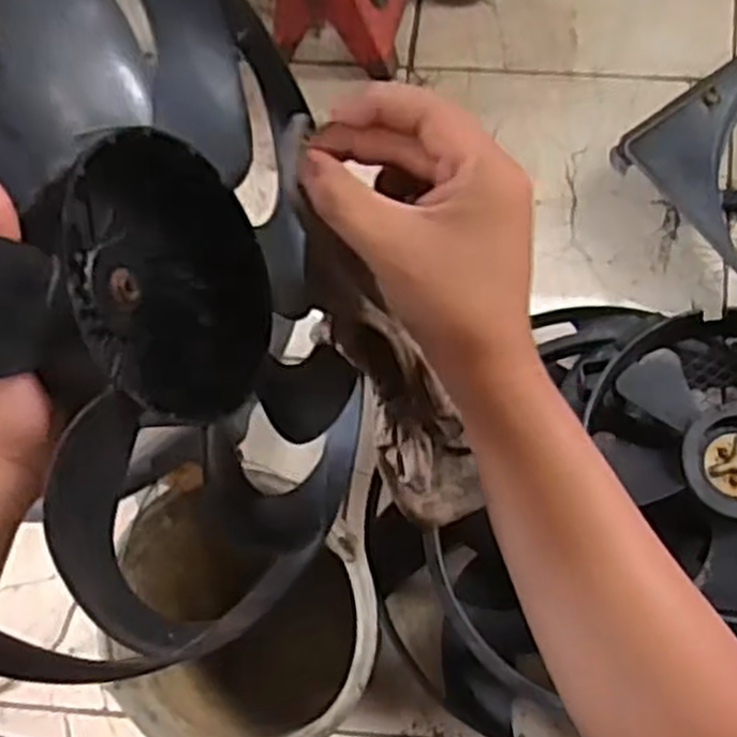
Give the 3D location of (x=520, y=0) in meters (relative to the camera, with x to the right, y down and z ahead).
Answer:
(0.202, -0.444, 1.085)

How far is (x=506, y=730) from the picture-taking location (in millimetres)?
740

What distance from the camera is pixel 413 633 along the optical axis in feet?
2.763

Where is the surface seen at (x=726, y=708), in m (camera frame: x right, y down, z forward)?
(0.177, 0.168, 0.361)

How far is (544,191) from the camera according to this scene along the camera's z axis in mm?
990

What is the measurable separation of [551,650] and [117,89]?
0.340 metres

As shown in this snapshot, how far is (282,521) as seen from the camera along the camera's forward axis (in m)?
0.550

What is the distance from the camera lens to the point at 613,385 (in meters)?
0.755

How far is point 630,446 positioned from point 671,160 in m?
0.360

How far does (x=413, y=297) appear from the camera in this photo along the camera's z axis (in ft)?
1.277

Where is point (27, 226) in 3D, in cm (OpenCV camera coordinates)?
(-13.2, -5.3, 39.4)

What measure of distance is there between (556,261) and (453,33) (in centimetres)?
33.0

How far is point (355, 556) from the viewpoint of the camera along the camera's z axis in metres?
0.699

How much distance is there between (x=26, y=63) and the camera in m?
0.406

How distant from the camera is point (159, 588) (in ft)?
2.582

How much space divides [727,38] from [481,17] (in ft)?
0.994

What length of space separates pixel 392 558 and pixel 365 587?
0.461 feet
